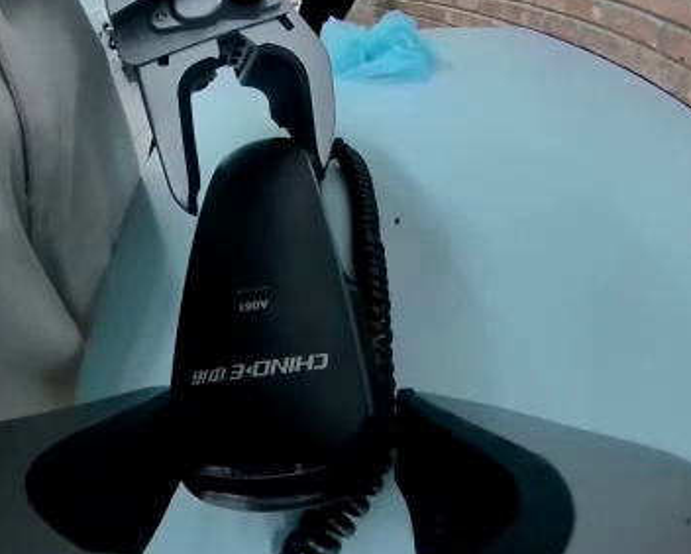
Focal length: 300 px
<question>How far away does the spot at pixel x=397, y=118 sit from the point where this was shot in cm? A rough figure will do. Answer in JSON.</question>
<answer>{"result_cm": 26}</answer>
<question>Distance of the spot at pixel x=444, y=130 from the lens in cm? A rough figure will do. Answer in JSON.</question>
<answer>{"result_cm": 25}</answer>
<question>Give the depth of the spot at pixel x=448, y=307 relative to the camera. In cm, please. A rough figure will do. Answer in JSON.</question>
<answer>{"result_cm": 15}</answer>
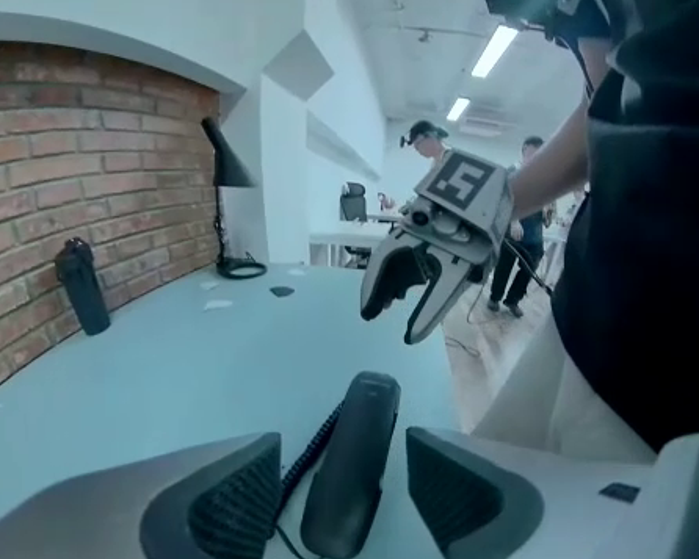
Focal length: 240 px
<question>How far away does the spot at pixel x=259, y=183 sit from the point where this was shot in cm? A rough figure will do. Answer in JSON.</question>
<answer>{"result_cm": 83}</answer>
<question>Distance of the spot at pixel x=412, y=360 from the lens in cm? A rough figure will do. Answer in JSON.</question>
<answer>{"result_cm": 37}</answer>
<question>Give the depth of the spot at pixel x=279, y=174 relative to the camera. In cm, please. A rough figure will do. Answer in JSON.</question>
<answer>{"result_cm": 93}</answer>
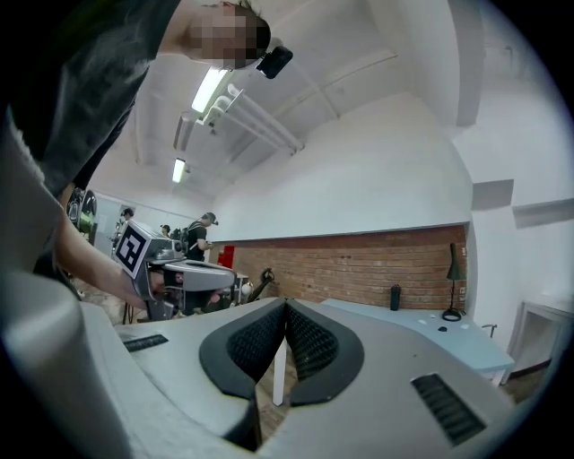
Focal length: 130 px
<question>How far away does the spot at pixel x=363, y=324 sit from the point where this was shot in cm? A rough figure will do. Answer in JSON.</question>
<answer>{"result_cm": 7}</answer>
<question>Distance of the spot at pixel x=223, y=187 from the lens in cm? A rough figure will do. Answer in JSON.</question>
<answer>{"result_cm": 384}</answer>
<question>Give the depth of the spot at pixel x=165, y=192 relative to the camera. In cm, please. A rough figure will do. Answer in JSON.</question>
<answer>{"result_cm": 329}</answer>
